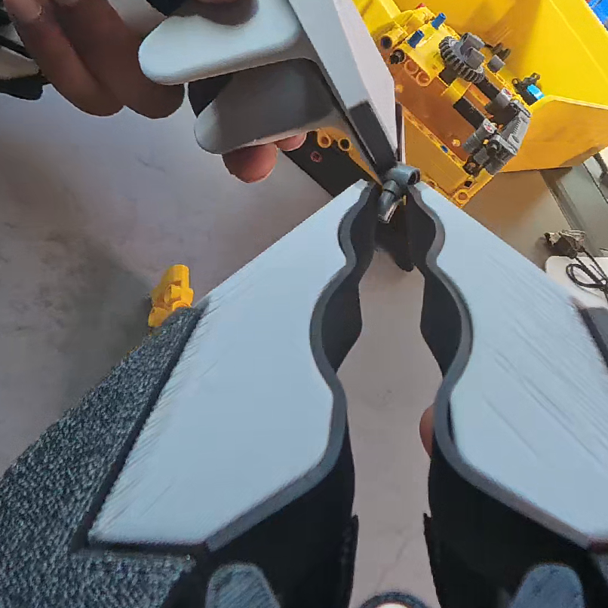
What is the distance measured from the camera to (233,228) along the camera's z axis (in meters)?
0.297

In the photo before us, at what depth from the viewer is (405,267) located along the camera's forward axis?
1.143 ft

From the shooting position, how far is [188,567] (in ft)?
0.218

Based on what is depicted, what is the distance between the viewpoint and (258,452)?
2.99 inches

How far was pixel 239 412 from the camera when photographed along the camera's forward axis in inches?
3.20

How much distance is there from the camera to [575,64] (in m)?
0.577

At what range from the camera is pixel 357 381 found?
287 mm

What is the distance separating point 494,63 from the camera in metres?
0.329
